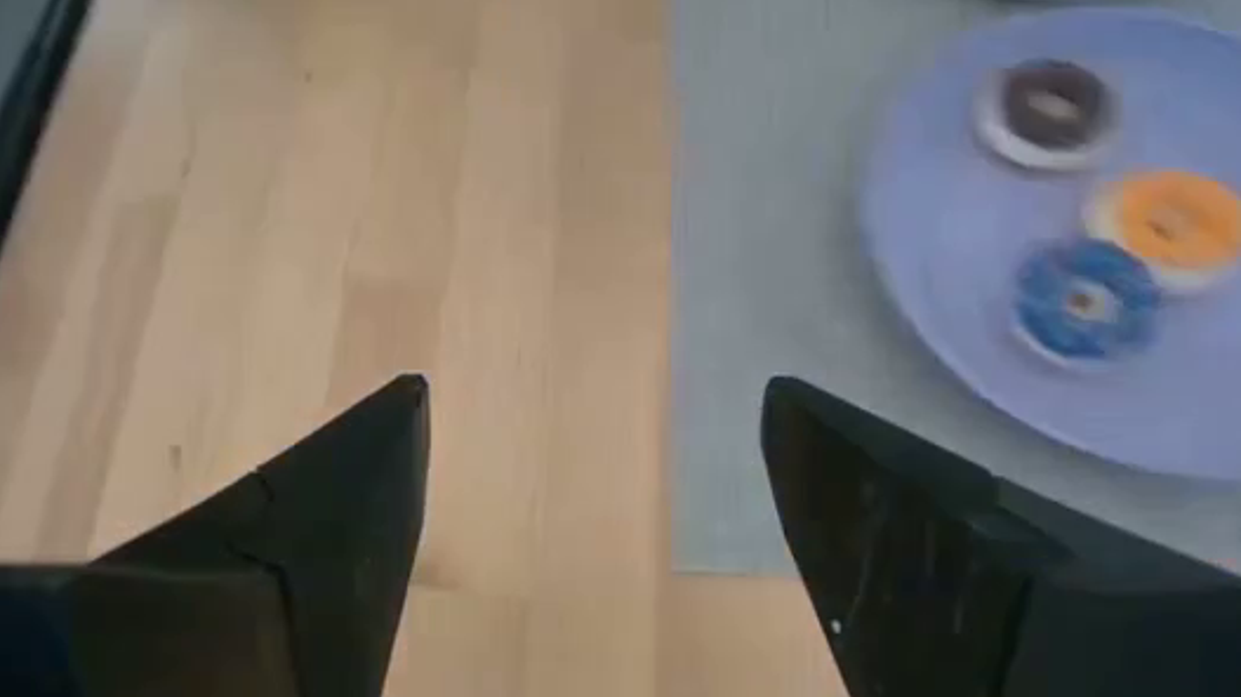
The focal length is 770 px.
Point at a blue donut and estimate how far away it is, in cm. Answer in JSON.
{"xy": [1089, 302], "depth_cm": 28.1}
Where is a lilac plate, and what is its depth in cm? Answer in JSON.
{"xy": [1166, 413], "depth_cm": 28.0}
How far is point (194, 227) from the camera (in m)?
0.376
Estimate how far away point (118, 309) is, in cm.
36.3
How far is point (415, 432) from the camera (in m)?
0.102
